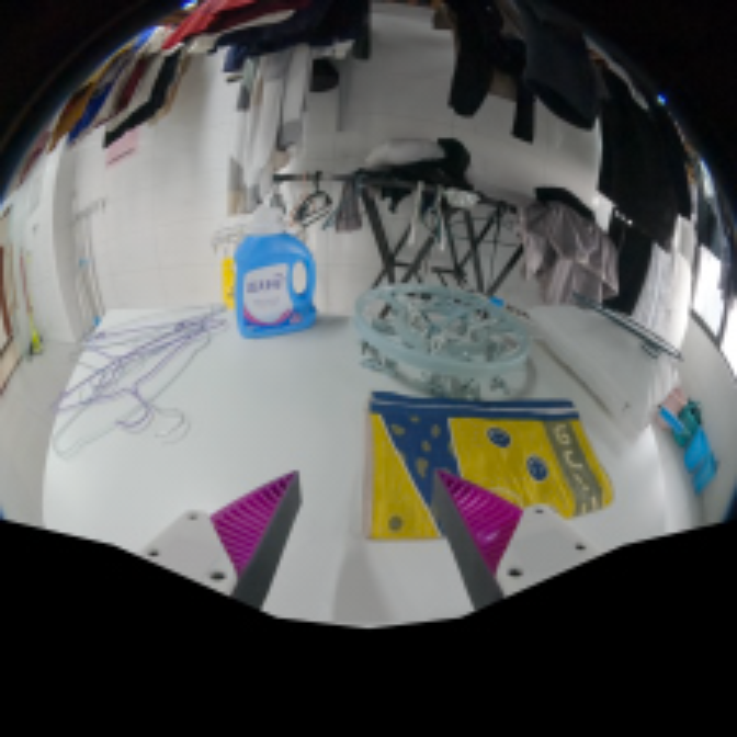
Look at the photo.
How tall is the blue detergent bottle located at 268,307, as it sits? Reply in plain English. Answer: It stands 17.6 centimetres high.
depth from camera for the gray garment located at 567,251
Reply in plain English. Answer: I'd say 83.5 centimetres.
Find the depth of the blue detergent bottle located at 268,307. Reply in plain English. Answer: That's 48.0 centimetres.
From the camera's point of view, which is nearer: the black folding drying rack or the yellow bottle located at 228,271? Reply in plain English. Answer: The black folding drying rack is closest.
